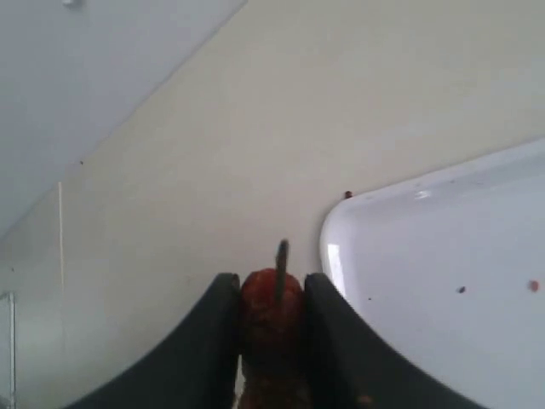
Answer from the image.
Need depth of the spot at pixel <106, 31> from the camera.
401mm.
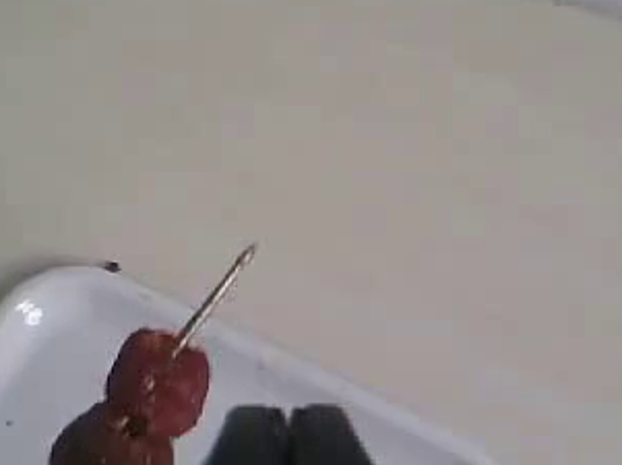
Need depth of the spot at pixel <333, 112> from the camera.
413mm.
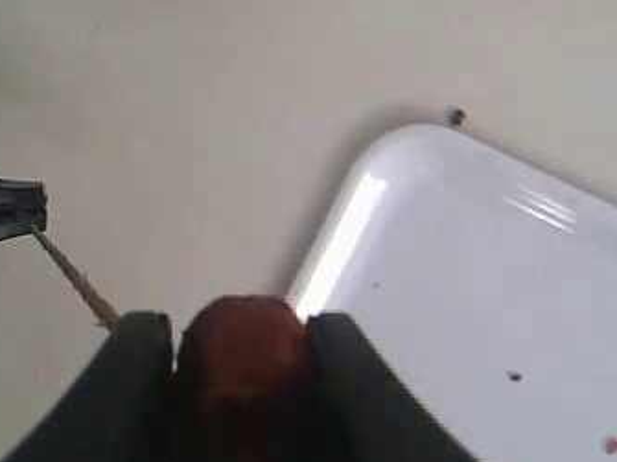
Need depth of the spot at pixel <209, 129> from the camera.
390mm.
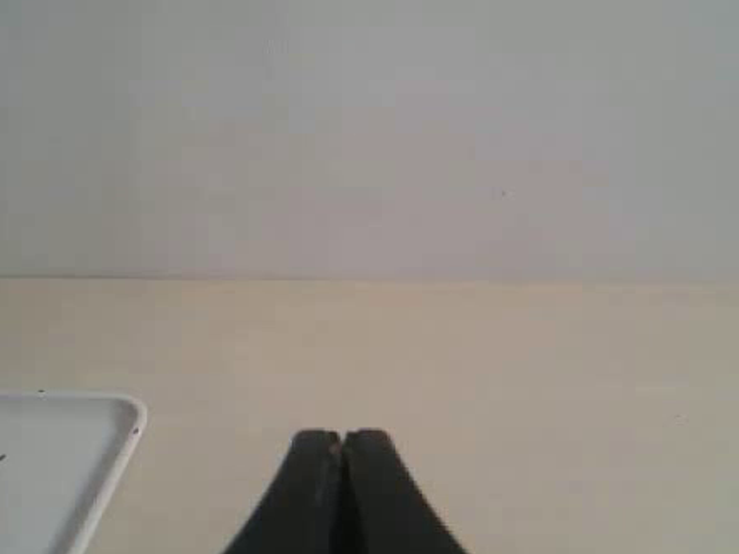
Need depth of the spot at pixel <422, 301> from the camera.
666mm.
